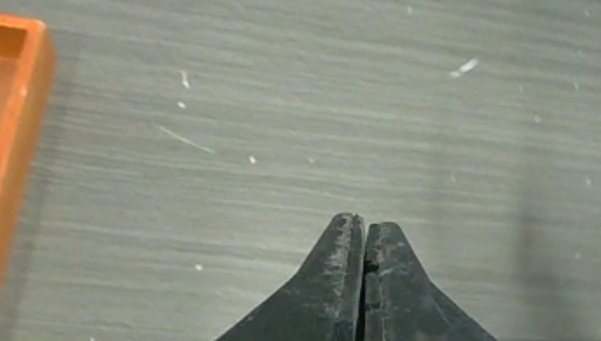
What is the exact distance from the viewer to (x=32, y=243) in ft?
1.447

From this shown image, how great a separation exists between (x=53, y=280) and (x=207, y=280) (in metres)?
0.084

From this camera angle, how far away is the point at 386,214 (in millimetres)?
472

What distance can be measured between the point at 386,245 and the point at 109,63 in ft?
1.261

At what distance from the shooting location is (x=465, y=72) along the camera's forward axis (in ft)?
1.670

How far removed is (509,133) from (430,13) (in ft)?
0.331

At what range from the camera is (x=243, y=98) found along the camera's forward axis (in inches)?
19.01

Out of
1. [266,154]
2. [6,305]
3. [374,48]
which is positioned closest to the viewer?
[6,305]

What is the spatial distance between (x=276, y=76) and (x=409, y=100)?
8.9cm

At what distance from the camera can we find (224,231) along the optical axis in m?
0.456

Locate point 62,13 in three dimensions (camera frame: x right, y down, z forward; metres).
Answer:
(-0.147, -0.099, 0.485)

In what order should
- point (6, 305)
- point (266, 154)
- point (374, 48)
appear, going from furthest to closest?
point (374, 48), point (266, 154), point (6, 305)

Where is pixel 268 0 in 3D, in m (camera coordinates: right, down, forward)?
(-0.020, -0.114, 0.506)

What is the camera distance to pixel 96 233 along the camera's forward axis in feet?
1.468

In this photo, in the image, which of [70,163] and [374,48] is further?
[374,48]

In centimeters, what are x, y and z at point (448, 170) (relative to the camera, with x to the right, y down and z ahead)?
(9.7, 0.0, 48.5)

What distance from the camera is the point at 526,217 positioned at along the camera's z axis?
48.3 cm

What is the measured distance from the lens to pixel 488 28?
1.712ft

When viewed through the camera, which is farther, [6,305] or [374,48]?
[374,48]

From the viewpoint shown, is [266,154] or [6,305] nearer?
[6,305]

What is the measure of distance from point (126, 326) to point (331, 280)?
0.348 m

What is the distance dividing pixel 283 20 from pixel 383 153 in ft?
0.365

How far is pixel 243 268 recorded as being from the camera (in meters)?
0.451
